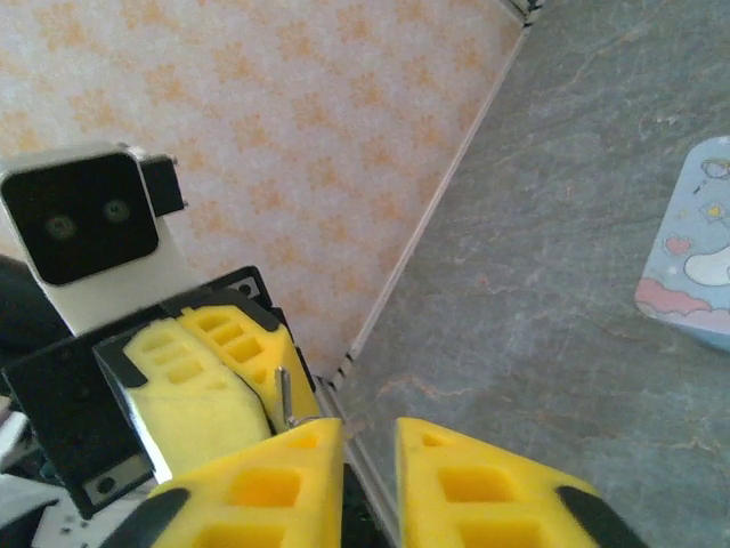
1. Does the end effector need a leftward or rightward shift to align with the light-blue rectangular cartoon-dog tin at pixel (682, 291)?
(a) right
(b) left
(a)
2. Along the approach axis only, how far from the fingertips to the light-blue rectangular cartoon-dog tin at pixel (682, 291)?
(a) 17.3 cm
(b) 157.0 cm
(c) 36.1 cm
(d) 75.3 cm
(a)
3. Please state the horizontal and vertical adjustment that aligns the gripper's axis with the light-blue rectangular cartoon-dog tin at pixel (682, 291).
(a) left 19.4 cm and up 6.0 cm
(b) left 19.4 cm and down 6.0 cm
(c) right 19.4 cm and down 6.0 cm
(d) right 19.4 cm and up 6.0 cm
(c)
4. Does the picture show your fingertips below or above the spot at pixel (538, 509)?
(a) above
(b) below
(a)
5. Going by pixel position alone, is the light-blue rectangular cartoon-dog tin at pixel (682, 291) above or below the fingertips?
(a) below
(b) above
(b)
